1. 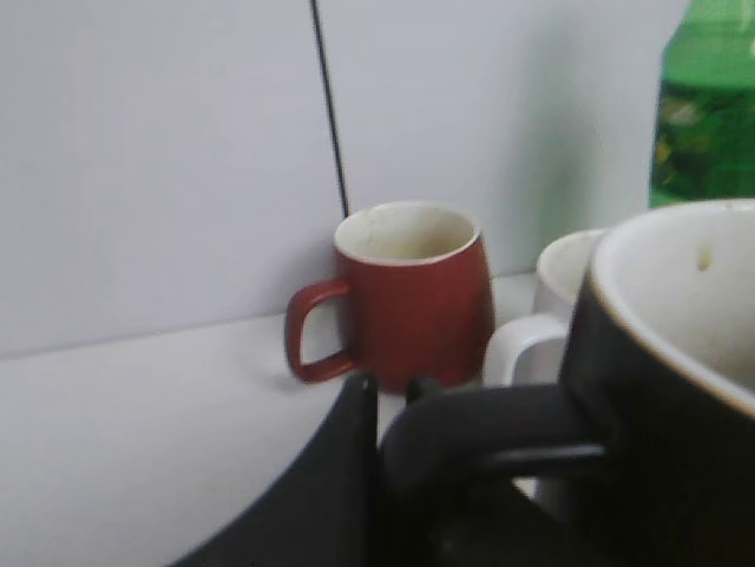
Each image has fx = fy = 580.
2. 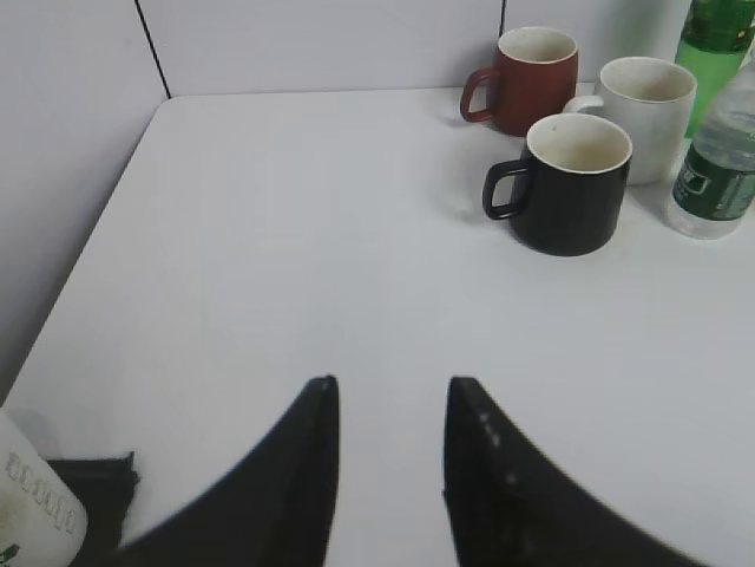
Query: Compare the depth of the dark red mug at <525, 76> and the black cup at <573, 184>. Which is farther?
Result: The dark red mug.
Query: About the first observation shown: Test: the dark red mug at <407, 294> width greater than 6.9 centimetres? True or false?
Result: True.
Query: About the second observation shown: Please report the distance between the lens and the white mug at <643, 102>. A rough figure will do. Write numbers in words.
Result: Fifty centimetres.
